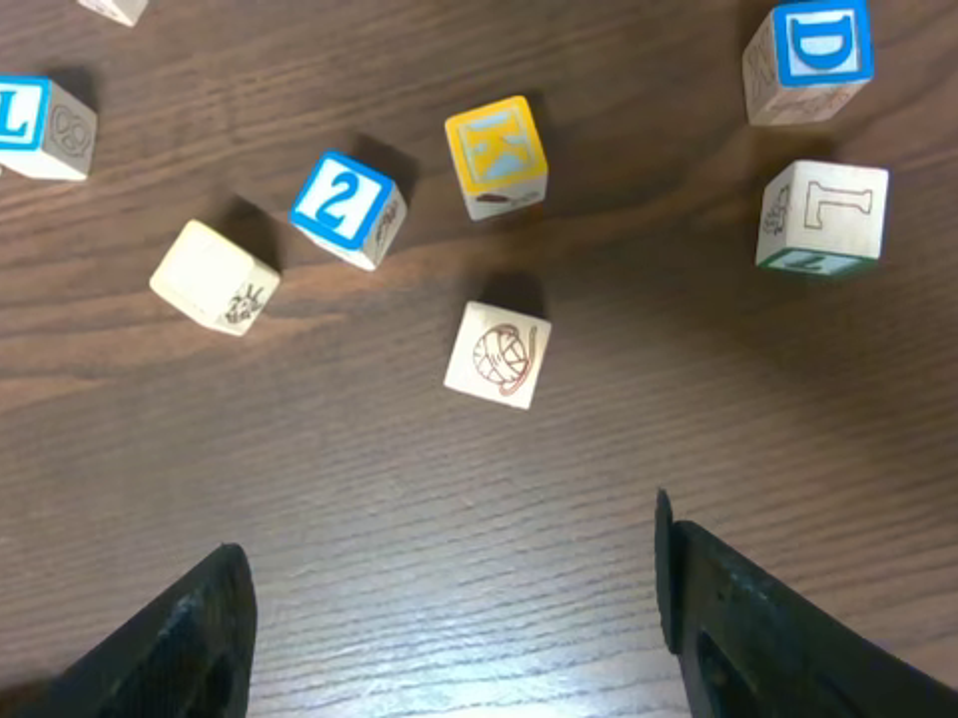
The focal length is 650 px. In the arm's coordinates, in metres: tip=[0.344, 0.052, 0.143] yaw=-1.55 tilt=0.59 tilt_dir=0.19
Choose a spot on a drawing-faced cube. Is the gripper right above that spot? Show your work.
Drawing-faced cube: at (32, 122)
Going straight down, the gripper lands at: (486, 509)
Offset right in the image ≈ -0.171 m
Offset up in the image ≈ 0.146 m
Image right, in the arm's axes = (cos(yaw), sin(yaw)) = (cos(-1.55), sin(-1.55)) = (0.021, -1.000)
Image up, in the arm's axes = (-sin(yaw), cos(yaw)) = (1.000, 0.021)
Move = offset right × image right + offset up × image up = -0.171 × (0.021, -1.000) + 0.146 × (1.000, 0.021) = (0.142, 0.174) m
Target = tip + move = (0.344, 0.052) + (0.142, 0.174) = (0.486, 0.226) m
Distance to move = √(0.142² + 0.174²) = 0.225 m
Lined up (within 0.02 m)? 0.225 ≥ 0.02, so no
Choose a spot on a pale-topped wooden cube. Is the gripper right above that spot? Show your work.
Pale-topped wooden cube: at (501, 338)
Going straight down, the gripper lands at: (486, 509)
Offset right in the image ≈ 0.007 m
Offset up in the image ≈ 0.060 m
Image right, in the arm's axes = (cos(yaw), sin(yaw)) = (cos(-1.55), sin(-1.55)) = (0.021, -1.000)
Image up, in the arm's axes = (-sin(yaw), cos(yaw)) = (1.000, 0.021)
Move = offset right × image right + offset up × image up = 0.007 × (0.021, -1.000) + 0.060 × (1.000, 0.021) = (0.060, -0.006) m
Target = tip + move = (0.344, 0.052) + (0.060, -0.006) = (0.404, 0.046) m
Distance to move = √(0.060² + (-0.006)²) = 0.060 m
Lined up (within 0.02 m)? 0.060 ≥ 0.02, so no
